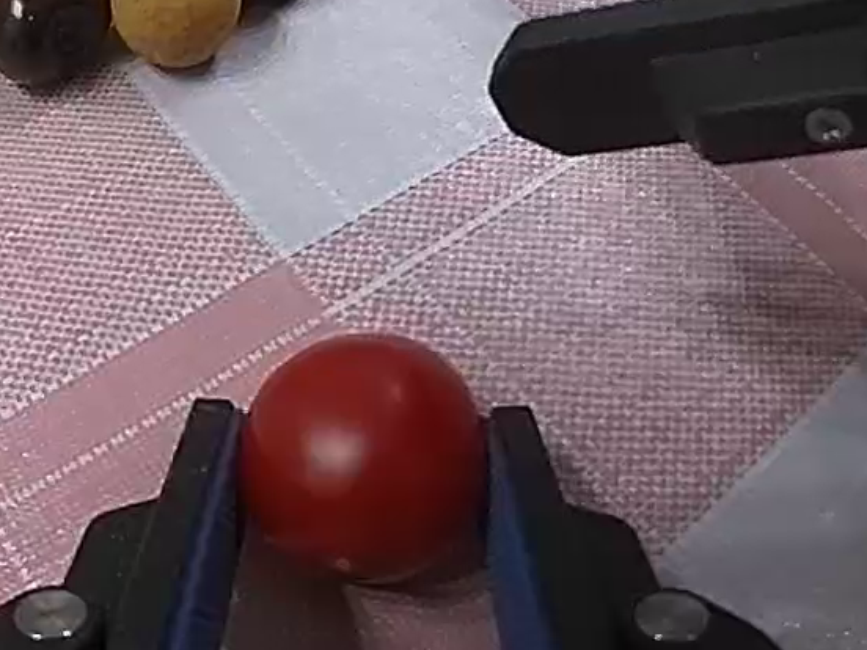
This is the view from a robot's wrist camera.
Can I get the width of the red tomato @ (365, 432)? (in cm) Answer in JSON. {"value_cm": 2.9}
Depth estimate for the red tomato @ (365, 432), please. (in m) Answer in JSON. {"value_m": 0.108}
